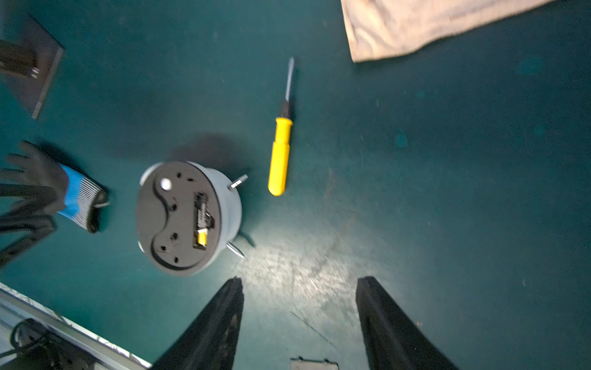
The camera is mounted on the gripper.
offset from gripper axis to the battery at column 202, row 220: 102 mm left, 52 mm down
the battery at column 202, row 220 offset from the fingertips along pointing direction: 115 mm
